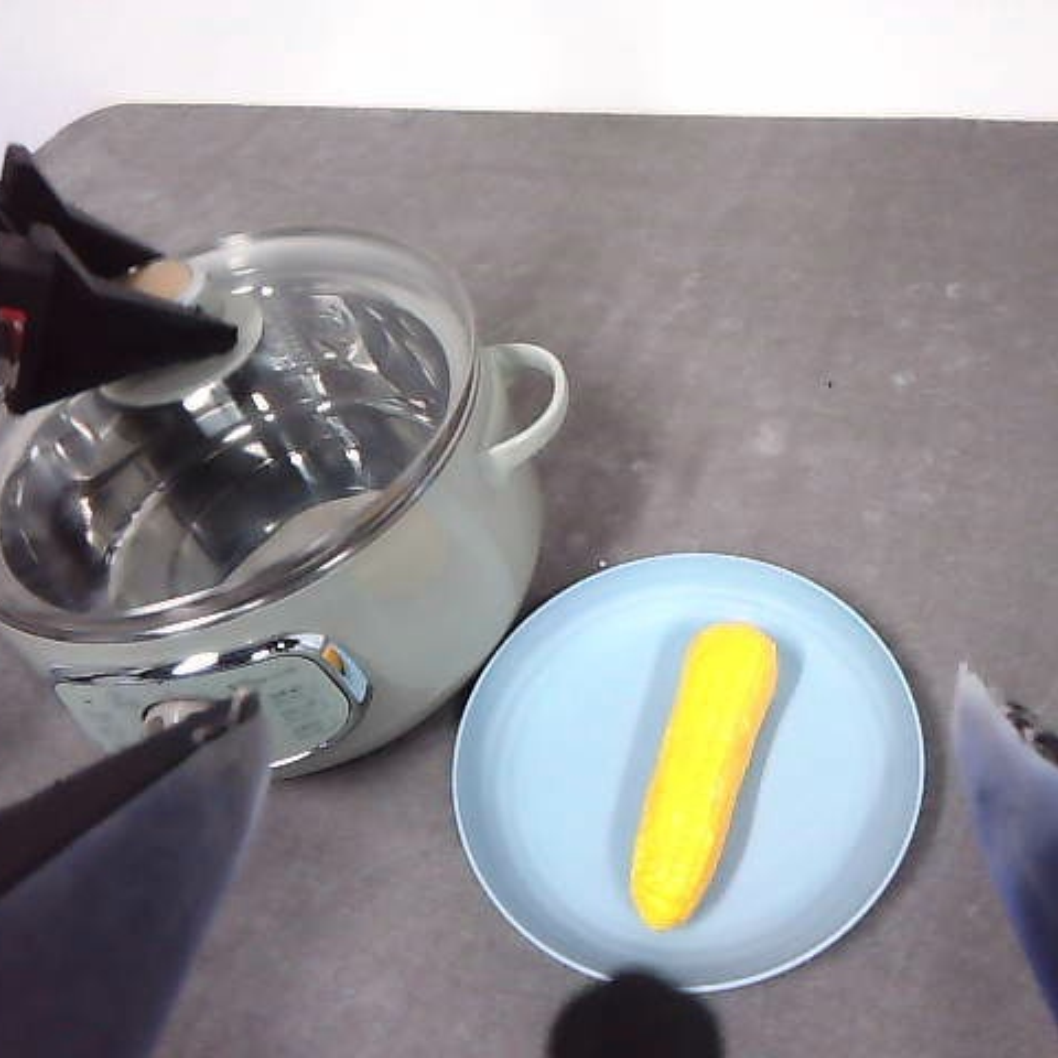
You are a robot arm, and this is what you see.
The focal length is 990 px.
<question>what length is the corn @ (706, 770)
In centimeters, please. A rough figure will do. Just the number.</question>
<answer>13</answer>
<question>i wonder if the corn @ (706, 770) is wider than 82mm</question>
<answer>nope</answer>
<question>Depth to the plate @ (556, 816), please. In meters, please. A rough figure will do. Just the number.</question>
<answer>0.43</answer>
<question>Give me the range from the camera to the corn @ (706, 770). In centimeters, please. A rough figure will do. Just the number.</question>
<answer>40</answer>
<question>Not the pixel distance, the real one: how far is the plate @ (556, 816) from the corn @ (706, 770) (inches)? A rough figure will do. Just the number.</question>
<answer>3</answer>
